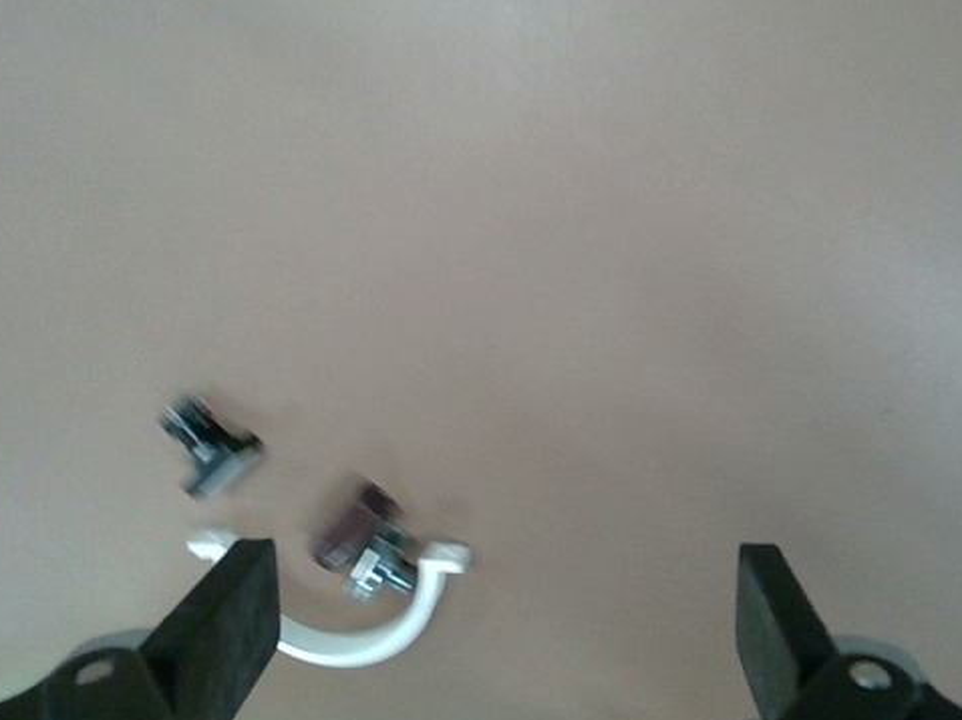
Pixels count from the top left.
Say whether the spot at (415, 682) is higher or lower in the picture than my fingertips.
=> Lower
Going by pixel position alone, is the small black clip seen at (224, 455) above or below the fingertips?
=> Above
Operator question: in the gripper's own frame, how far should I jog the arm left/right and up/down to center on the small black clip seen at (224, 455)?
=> Left: 0.221 m; down: 0.085 m
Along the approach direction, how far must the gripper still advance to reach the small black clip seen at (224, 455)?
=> 0.371 m
